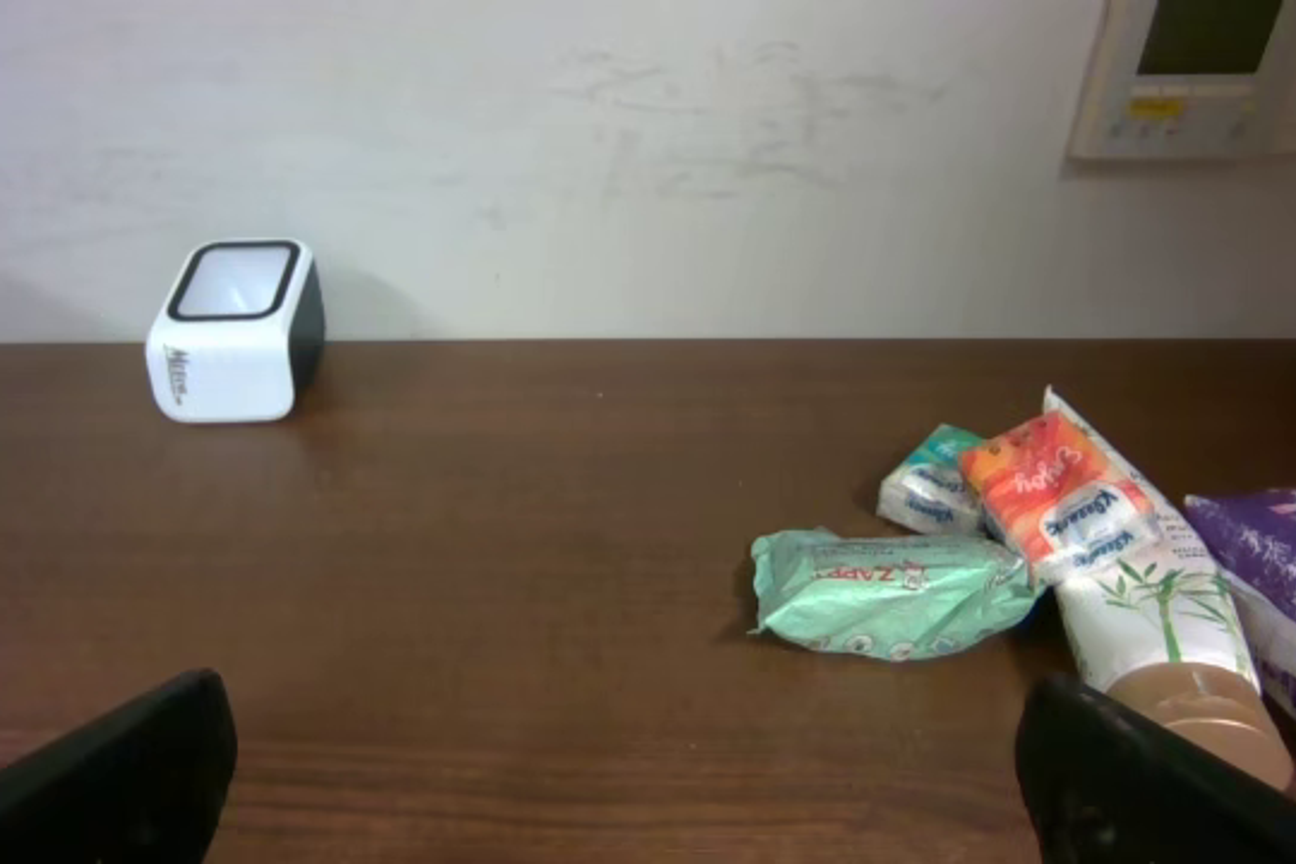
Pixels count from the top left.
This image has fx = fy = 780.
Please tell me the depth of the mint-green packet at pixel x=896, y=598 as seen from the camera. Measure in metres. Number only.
0.314
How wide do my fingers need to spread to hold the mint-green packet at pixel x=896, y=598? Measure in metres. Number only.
0.050
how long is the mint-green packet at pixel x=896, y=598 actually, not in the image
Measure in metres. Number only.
0.111
